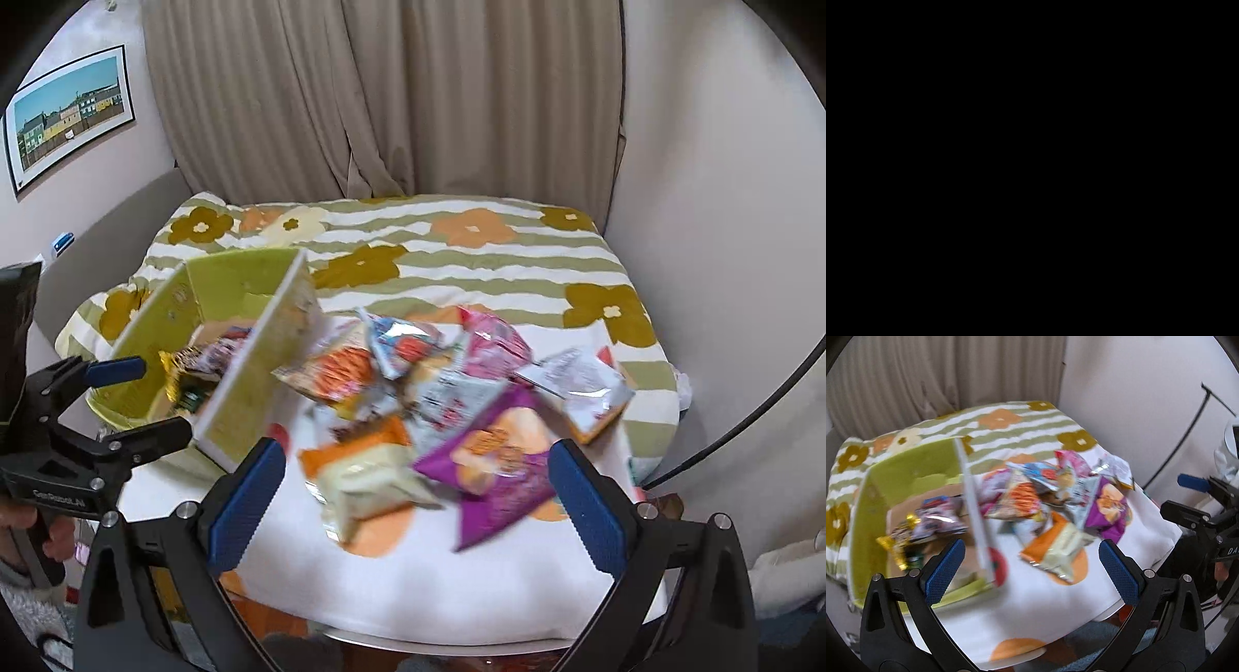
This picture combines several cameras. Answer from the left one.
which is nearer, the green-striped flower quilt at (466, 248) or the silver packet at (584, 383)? The silver packet is closer to the camera.
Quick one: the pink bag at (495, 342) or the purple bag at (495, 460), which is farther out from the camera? Probably the pink bag.
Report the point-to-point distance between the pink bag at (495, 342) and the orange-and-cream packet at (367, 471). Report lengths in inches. About 7.1 inches, straight-line.
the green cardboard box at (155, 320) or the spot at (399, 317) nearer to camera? That's the green cardboard box at (155, 320).
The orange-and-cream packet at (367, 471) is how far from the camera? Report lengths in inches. 10.5 inches, roughly.
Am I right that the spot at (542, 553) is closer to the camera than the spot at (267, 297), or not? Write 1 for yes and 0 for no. 1
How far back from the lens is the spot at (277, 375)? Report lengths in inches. The camera is 12.8 inches from the spot at (277, 375).
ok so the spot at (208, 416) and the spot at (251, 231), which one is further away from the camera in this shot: I think the spot at (251, 231).
